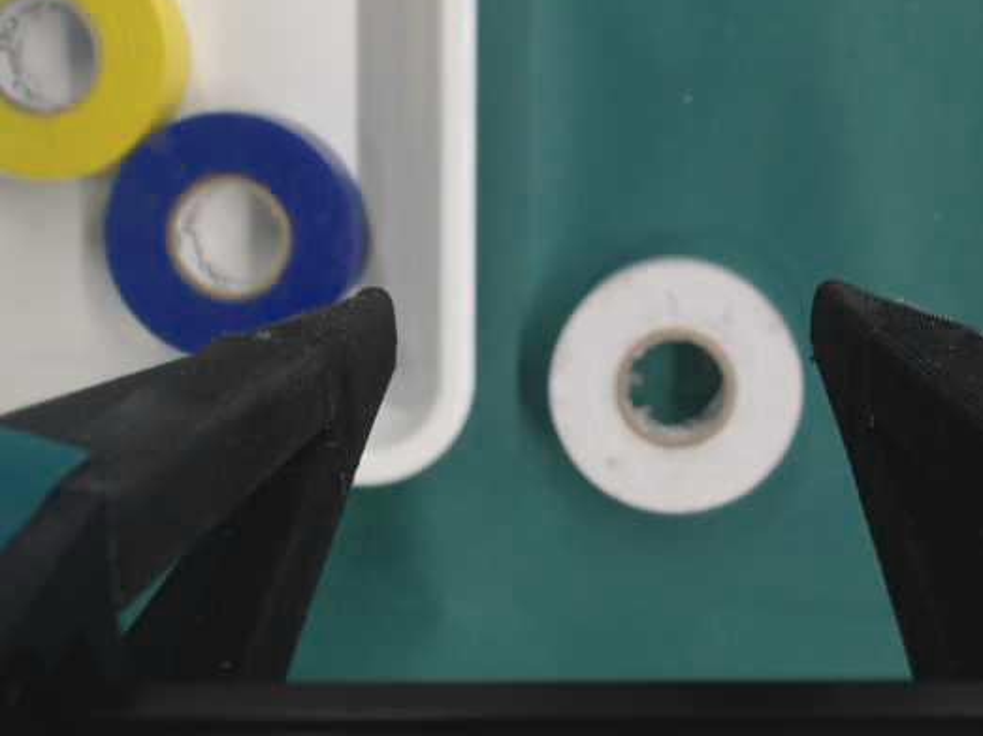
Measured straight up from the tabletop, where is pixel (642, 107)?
It's 0.0cm up.

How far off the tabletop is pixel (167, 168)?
Its height is 1.9cm.

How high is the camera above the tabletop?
It's 36.9cm up.

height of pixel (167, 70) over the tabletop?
Its height is 1.8cm.

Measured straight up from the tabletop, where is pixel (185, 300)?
It's 1.9cm up.

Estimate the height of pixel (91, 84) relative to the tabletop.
Its height is 1.9cm.

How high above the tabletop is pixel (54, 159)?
Its height is 1.9cm.

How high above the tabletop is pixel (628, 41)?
It's 0.0cm up.

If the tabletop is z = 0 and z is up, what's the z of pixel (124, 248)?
Its height is 1.9cm.

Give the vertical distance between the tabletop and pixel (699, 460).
Its height is 1.7cm.

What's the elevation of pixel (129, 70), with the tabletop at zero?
Its height is 2.0cm.

